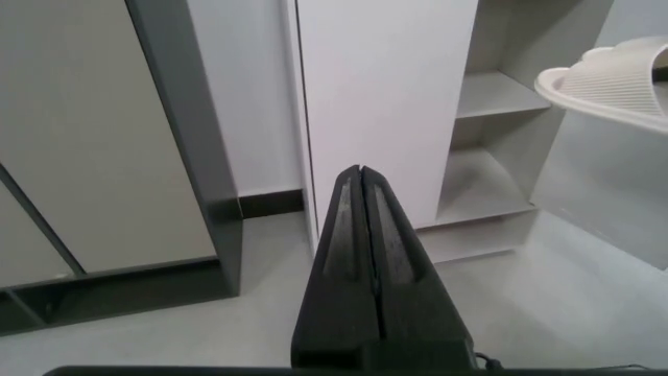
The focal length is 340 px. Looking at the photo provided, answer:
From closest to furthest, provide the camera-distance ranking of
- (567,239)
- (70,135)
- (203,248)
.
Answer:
(70,135) → (203,248) → (567,239)

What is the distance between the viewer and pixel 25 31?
0.405 m

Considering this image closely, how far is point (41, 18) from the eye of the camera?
400mm

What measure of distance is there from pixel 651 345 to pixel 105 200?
3.506 feet

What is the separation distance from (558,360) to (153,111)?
0.845 m

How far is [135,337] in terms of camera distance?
691 millimetres

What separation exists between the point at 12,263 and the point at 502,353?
3.009 ft

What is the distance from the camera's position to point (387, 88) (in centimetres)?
54.2

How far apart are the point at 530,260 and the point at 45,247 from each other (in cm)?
101.2

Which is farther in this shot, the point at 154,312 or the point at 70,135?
the point at 154,312

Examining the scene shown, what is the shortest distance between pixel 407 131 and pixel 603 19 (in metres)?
0.371

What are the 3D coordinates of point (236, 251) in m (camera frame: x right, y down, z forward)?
(-0.232, 0.141, 0.809)

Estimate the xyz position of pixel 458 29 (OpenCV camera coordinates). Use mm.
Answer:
(186, -242, 508)

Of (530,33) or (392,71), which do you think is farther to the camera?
(530,33)

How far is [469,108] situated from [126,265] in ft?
2.380

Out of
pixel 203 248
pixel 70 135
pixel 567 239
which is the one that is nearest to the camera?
pixel 70 135

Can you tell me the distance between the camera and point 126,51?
439 mm

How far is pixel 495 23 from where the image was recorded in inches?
30.70

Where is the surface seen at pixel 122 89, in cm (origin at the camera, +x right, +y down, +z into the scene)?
(-29.0, -14.0, 46.4)

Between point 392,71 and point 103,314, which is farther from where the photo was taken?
point 103,314

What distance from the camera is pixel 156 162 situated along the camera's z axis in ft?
1.760

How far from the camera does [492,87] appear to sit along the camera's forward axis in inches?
29.75

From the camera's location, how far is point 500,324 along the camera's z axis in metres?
0.712
